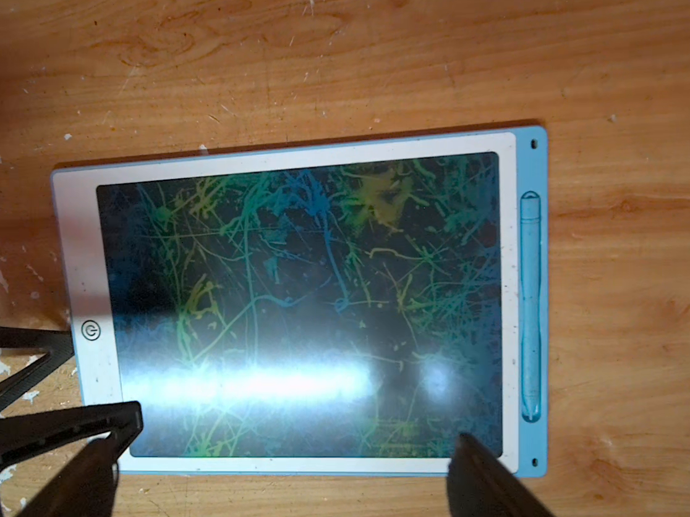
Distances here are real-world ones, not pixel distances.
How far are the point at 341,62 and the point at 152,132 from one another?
0.380 feet

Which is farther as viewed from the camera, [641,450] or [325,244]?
[641,450]

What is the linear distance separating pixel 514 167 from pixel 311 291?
0.419 ft

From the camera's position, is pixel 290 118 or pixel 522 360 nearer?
pixel 290 118

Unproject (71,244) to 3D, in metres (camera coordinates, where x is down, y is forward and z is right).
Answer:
(-0.008, 0.238, -0.171)

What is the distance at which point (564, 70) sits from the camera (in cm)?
22.8

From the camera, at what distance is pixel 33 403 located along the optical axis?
259mm

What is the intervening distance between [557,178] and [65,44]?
0.945ft

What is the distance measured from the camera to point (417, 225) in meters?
0.241

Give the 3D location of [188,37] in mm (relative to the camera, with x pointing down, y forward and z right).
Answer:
(-118, 218, -89)

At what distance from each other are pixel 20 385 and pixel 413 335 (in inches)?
9.13

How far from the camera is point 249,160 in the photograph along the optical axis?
23.0cm

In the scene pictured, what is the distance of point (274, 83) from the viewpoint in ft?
0.738

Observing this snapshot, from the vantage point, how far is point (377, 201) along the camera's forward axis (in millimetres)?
238

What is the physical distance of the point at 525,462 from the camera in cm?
27.1

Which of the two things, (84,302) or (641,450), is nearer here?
(84,302)

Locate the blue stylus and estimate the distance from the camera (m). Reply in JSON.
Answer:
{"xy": [528, 304], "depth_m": 0.252}

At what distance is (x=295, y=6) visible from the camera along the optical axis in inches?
8.55
